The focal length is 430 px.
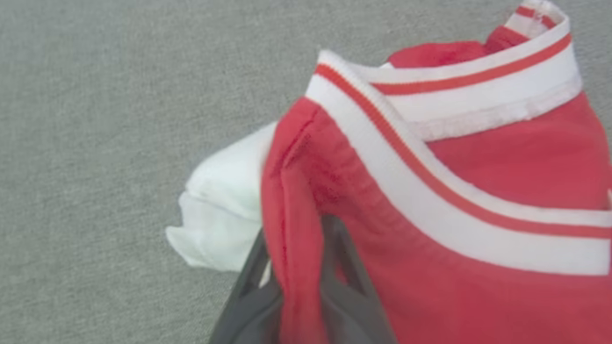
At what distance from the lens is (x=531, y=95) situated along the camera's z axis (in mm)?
137

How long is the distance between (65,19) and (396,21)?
0.19 meters

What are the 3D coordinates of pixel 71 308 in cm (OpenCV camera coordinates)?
(-9.6, 5.6, 17.6)

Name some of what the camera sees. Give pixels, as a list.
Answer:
- garment (510, 318)

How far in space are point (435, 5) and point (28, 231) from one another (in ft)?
0.77

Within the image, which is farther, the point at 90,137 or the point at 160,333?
the point at 90,137

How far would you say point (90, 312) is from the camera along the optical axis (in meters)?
0.17

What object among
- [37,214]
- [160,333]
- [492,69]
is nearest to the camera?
[492,69]

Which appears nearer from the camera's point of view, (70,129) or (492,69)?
(492,69)

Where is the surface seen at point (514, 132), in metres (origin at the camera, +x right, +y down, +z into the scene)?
(0.067, -0.013, 0.136)

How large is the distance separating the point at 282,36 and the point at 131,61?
3.25 inches

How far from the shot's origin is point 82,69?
0.788 feet

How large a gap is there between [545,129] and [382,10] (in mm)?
137

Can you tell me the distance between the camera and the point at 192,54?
9.38 inches

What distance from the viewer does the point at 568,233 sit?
0.13 m

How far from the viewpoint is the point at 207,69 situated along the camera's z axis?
23.2 centimetres

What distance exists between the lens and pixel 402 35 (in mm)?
233

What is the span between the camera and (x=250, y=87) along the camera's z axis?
8.83 inches
